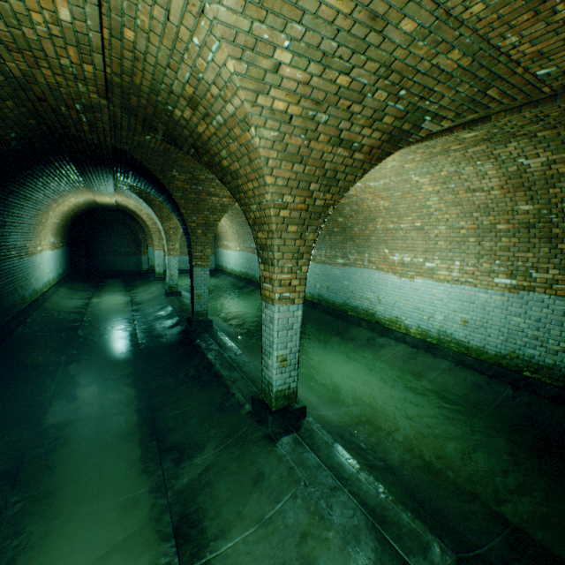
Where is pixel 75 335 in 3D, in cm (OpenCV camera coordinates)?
(-631, 160, 861)

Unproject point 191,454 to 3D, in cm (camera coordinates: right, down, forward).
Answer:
(-129, 243, 399)

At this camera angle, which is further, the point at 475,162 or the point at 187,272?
the point at 187,272

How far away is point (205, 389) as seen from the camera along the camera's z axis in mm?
5414

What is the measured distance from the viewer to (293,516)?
293 cm

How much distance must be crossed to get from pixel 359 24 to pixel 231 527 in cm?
470

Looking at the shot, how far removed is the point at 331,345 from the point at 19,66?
8035mm

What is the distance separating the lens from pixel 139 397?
18.3ft

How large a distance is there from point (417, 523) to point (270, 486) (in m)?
1.55

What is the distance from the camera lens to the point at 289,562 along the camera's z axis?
2.59m

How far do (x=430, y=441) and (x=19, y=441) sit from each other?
20.6ft

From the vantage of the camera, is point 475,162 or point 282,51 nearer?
point 282,51

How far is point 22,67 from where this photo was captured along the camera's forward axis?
8.95ft

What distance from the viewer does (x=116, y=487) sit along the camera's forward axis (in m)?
3.59

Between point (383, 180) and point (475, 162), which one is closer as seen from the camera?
point (475, 162)

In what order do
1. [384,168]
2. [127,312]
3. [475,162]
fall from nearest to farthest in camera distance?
1. [475,162]
2. [384,168]
3. [127,312]

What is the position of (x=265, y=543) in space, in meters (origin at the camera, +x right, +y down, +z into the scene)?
(-0.17, 2.58, 2.79)

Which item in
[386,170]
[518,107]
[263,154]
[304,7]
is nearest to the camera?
[304,7]

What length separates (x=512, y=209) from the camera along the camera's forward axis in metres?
5.29

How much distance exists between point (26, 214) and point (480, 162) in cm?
1198

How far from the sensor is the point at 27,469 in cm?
382

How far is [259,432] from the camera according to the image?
403cm

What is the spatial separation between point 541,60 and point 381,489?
14.8 feet
